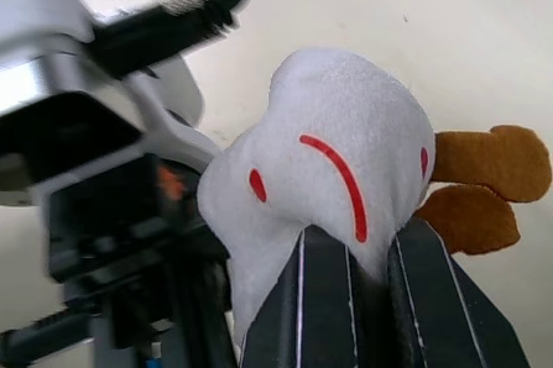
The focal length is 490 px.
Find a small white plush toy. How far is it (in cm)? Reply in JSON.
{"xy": [337, 157], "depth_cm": 8.4}
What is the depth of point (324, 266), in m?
0.073
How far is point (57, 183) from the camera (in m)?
0.138
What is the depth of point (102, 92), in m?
0.116
